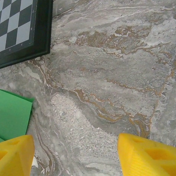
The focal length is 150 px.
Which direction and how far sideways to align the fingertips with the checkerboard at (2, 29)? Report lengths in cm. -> For the checkerboard at (2, 29): 17.3 cm to the left.
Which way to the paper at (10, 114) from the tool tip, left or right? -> For the paper at (10, 114), it's left.
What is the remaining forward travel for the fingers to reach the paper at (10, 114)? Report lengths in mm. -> Close to 187 mm.
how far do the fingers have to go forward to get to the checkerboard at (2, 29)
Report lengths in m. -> Around 0.306 m to go.
